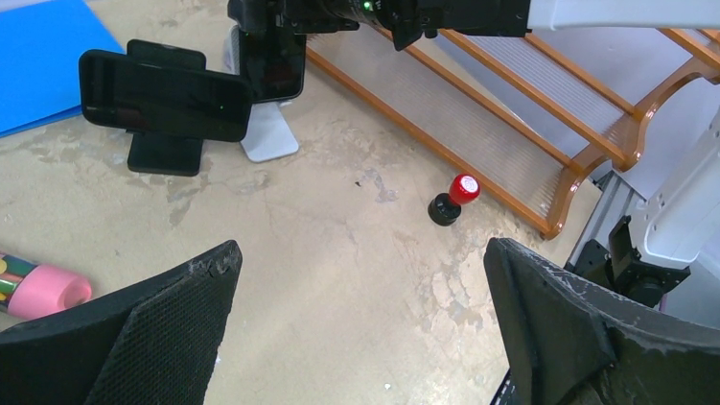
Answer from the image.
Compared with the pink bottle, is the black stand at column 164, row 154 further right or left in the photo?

right

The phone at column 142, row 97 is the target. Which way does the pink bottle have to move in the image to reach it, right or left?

right

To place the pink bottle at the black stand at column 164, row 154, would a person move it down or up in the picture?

up

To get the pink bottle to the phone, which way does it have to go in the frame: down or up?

up

